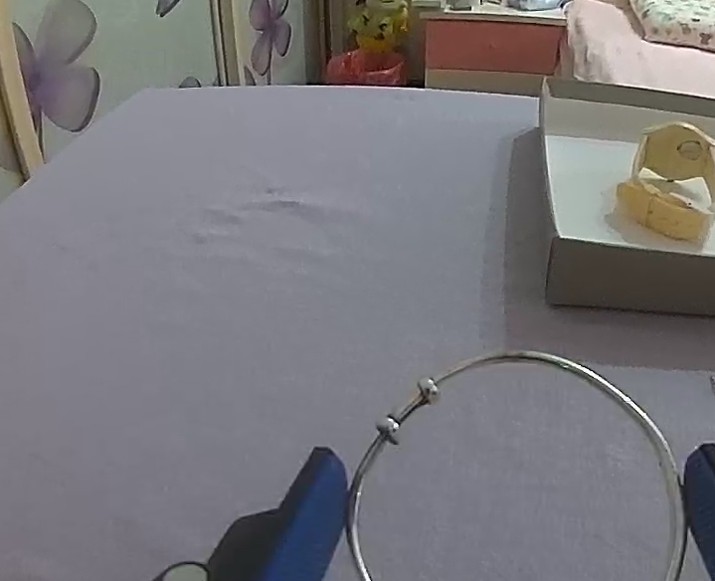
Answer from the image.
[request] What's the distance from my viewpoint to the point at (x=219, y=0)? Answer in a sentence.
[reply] Along the camera's viewing axis, the point at (x=219, y=0) is 142.1 centimetres out.
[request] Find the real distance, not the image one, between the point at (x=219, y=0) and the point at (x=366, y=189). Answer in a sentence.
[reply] Taking depth into account, the point at (x=219, y=0) and the point at (x=366, y=189) are 132.0 centimetres apart.
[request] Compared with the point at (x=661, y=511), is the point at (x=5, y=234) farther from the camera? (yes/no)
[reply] Yes
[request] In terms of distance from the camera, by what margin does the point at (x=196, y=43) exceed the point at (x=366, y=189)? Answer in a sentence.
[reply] Compared with the point at (x=366, y=189), the point at (x=196, y=43) is farther from the lens by 101.7 centimetres.
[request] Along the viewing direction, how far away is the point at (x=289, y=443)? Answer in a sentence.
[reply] Seen from the camera, the point at (x=289, y=443) lies at a depth of 21.6 centimetres.
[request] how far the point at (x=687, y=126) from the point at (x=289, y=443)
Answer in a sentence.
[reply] A string stretched from the point at (x=687, y=126) to the point at (x=289, y=443) would measure 27.8 centimetres.
